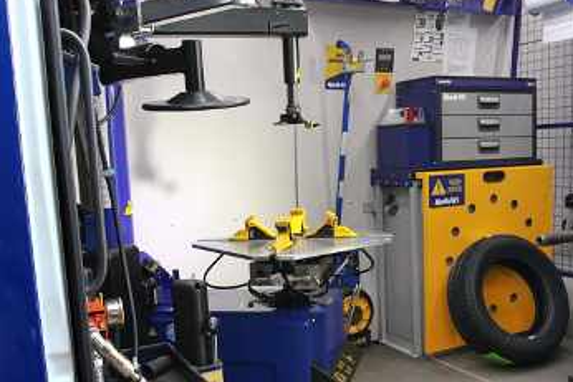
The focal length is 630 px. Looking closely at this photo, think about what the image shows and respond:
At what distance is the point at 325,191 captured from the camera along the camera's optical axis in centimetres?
461

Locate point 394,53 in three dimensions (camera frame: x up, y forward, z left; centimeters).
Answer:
(102, 485, -82)

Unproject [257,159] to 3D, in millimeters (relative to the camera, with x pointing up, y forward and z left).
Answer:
(202, 4377, 193)

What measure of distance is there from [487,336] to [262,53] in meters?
2.37

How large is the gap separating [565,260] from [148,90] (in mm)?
3172

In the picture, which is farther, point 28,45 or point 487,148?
point 487,148

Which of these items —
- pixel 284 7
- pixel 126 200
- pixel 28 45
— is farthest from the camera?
pixel 126 200

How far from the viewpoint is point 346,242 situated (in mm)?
2963

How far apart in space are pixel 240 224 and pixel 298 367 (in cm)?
171

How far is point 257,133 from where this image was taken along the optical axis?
4.37 m

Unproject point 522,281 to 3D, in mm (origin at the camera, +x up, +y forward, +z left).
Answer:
(-643, 4321, -1653)

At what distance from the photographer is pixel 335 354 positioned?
3.00 meters

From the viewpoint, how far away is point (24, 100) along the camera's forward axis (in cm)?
84

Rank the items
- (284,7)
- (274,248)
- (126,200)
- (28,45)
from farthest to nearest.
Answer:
(126,200) → (274,248) → (284,7) → (28,45)

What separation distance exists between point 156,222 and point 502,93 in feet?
8.20

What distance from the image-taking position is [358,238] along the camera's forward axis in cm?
305

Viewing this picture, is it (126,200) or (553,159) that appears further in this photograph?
(553,159)

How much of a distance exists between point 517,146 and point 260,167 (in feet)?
5.99

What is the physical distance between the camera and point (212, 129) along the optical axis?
13.8 ft

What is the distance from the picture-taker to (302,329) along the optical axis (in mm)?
2746

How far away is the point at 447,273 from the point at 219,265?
5.06 ft

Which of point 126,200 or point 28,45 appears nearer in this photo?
point 28,45

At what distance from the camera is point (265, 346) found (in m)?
2.81
